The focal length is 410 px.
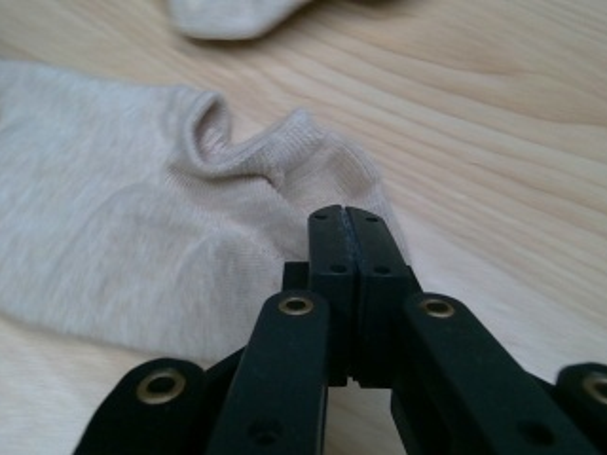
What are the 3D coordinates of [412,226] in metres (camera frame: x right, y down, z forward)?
(0.032, 0.000, 0.120)

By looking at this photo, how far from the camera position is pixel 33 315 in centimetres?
9.4

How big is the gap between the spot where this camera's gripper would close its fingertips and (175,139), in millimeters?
54

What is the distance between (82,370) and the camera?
98mm

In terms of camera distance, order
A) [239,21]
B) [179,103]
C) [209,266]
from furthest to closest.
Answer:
[239,21], [179,103], [209,266]

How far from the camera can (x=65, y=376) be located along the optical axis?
4.03 inches

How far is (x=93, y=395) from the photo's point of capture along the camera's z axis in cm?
10.0

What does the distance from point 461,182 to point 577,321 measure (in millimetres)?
50

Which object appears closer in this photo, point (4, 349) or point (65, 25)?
point (4, 349)

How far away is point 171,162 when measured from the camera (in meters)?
0.11

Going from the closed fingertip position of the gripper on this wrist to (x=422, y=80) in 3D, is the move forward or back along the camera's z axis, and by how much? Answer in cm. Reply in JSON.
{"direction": "forward", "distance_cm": 3.8}

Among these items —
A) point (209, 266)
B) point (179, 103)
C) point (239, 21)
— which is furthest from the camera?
point (239, 21)

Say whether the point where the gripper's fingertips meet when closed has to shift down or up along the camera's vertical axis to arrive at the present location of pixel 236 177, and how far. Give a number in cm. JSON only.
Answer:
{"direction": "up", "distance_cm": 1.9}

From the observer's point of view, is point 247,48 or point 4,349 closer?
point 4,349

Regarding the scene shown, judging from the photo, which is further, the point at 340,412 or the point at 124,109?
the point at 124,109

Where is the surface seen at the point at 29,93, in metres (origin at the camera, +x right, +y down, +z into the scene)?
(-0.085, -0.041, 0.128)

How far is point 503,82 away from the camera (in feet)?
0.49

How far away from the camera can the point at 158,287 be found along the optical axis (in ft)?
0.30

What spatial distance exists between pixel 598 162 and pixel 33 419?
0.18 metres

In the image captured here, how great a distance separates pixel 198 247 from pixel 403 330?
0.05 metres

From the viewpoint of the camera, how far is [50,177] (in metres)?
0.11

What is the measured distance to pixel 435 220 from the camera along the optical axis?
121 millimetres

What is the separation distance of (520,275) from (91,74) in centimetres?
15.6

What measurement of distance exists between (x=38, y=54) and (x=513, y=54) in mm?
179

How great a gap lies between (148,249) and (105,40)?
105 mm

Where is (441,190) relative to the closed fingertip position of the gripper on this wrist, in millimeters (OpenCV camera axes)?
(32, -18, 14)

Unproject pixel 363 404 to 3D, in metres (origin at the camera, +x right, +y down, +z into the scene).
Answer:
(0.015, 0.044, 0.102)
